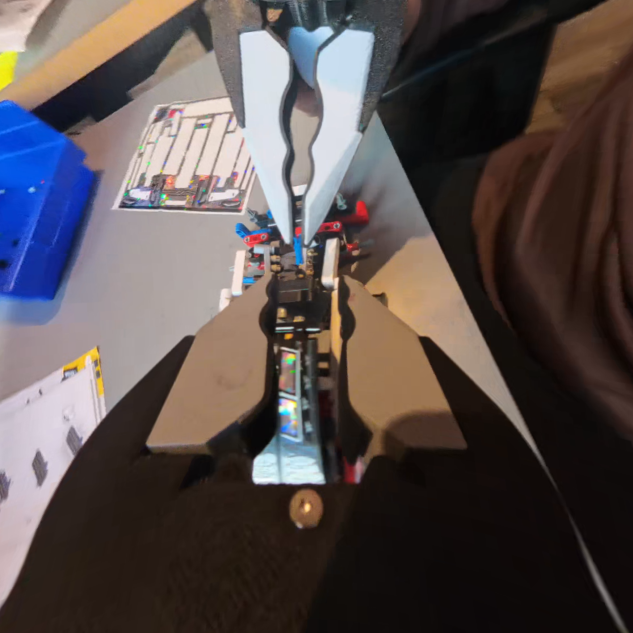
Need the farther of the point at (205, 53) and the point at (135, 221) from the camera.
The point at (205, 53)

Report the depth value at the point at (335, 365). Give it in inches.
About 7.1 inches

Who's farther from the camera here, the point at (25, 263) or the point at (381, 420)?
The point at (25, 263)

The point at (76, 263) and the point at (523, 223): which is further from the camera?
The point at (76, 263)

